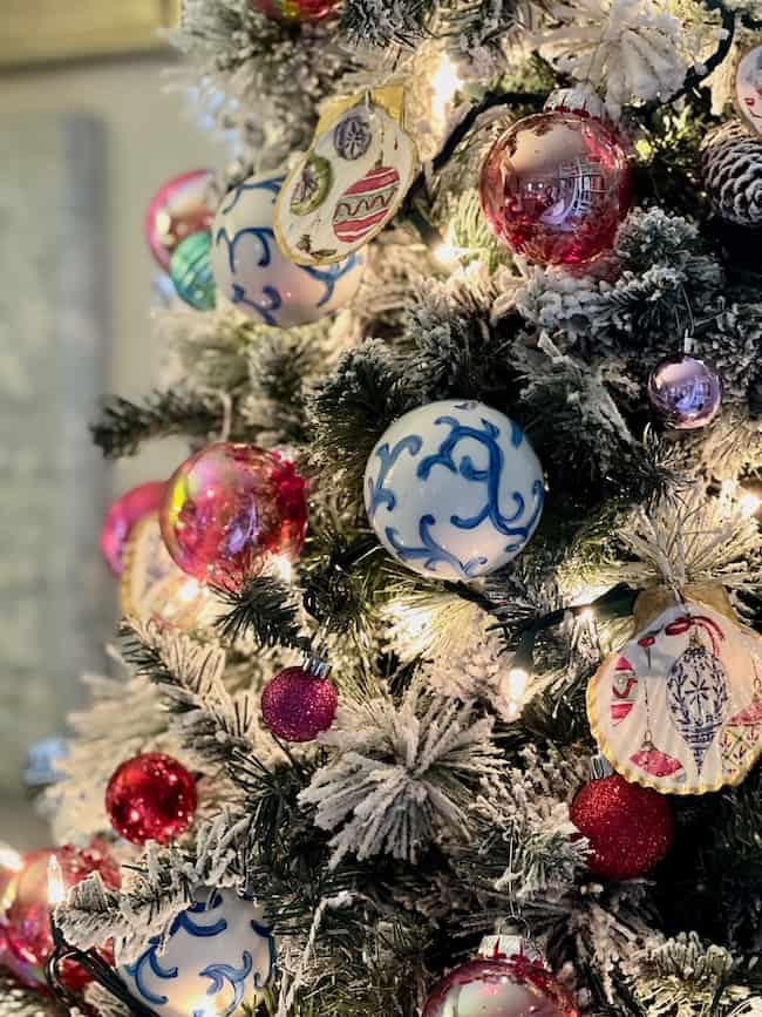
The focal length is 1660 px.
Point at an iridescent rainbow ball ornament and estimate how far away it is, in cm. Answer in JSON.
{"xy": [556, 188], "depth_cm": 74.7}
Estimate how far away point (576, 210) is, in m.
0.749
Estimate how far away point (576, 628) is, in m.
0.769
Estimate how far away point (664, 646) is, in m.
0.744
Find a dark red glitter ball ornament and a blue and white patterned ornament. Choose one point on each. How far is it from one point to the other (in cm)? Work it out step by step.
Dark red glitter ball ornament: at (623, 826), depth ≈ 74.8 cm
Blue and white patterned ornament: at (454, 490), depth ≈ 72.5 cm
Difference in the image plane ≈ 16.9 cm
Depth difference = 74.8 − 72.5 = 2.3 cm
Distance = √(difference in the image plane² + depth difference²) = √(16.9² + 2.3²) = 17.1 cm
